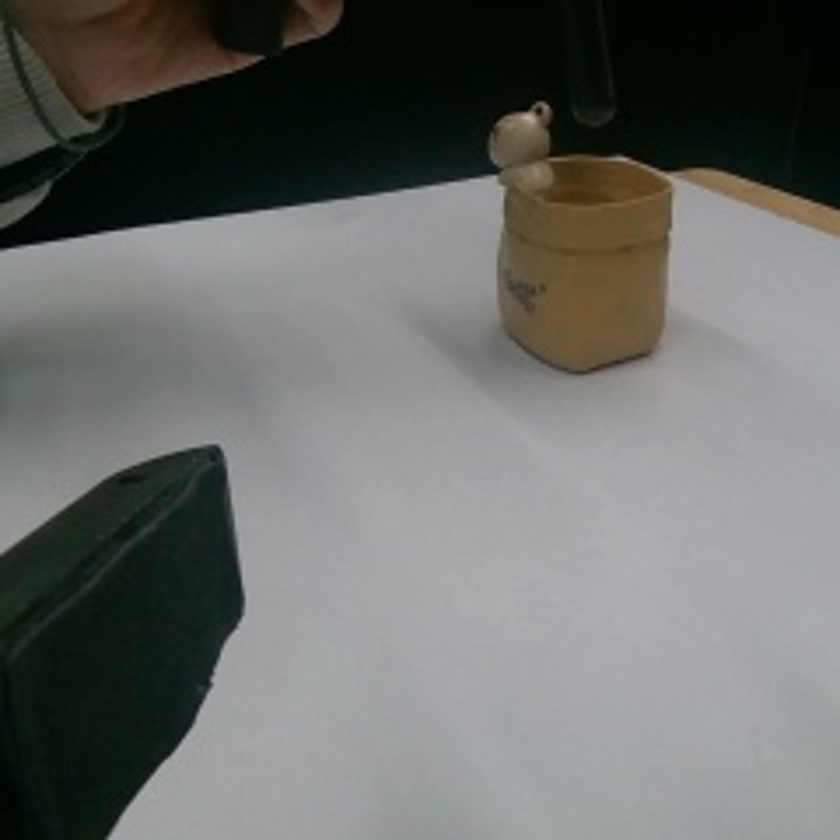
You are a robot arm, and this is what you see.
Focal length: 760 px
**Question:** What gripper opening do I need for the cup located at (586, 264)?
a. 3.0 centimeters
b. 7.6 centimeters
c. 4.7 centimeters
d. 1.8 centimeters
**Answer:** b

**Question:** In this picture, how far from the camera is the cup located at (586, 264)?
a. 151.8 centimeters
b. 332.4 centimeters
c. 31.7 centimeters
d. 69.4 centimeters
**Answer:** c

